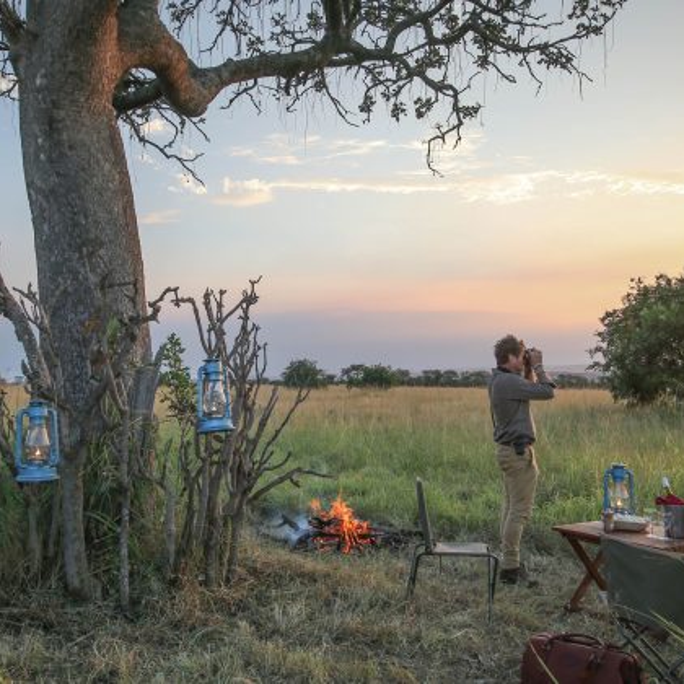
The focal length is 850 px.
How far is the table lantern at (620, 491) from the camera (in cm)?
623.0
